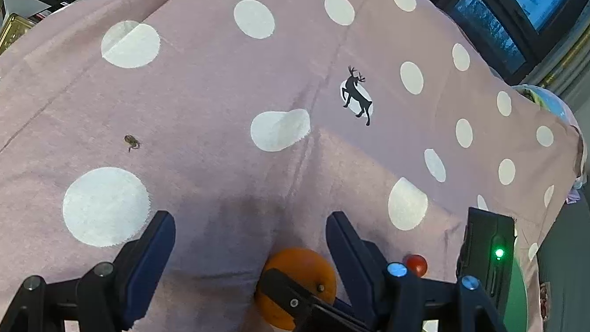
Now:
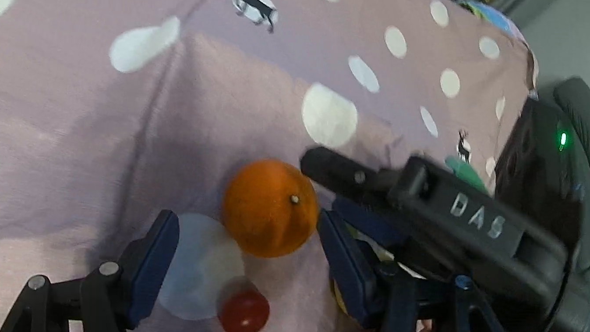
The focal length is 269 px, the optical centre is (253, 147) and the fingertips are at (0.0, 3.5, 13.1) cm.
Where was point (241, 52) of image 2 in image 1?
[351, 147]
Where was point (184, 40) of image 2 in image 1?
[313, 134]
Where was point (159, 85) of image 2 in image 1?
[297, 170]
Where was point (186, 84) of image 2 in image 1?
[312, 171]
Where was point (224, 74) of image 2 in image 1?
[339, 165]
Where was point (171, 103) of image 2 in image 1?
[303, 186]
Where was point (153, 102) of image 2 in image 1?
[293, 185]
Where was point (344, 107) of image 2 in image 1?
[419, 198]
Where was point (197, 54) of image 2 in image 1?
[321, 146]
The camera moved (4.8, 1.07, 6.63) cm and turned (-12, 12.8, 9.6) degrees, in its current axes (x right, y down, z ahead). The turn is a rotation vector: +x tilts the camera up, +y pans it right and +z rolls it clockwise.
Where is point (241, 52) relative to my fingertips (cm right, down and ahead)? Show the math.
Same point in image 1: (351, 147)
Lens distortion: too large to triangulate
Depth ≈ 22.3 cm
Right of the camera ≈ -1.1 cm
Down from the camera ≈ -8.2 cm
Offset = (right, down, depth) - fingertips = (-1.1, -8.2, 22.3) - (0.0, 3.5, 13.1) = (-1.1, -11.7, 9.2) cm
Would the fingertips close on that exact spot? no
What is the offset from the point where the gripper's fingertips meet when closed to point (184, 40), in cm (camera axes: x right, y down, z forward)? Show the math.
Same point in image 1: (313, 134)
Lens distortion: too large to triangulate
Depth ≈ 19.5 cm
Right of the camera ≈ -5.4 cm
Down from the camera ≈ -8.4 cm
Offset = (right, down, depth) - fingertips = (-5.4, -8.4, 19.5) - (0.0, 3.5, 13.1) = (-5.4, -11.9, 6.4) cm
Would the fingertips close on that exact spot? no
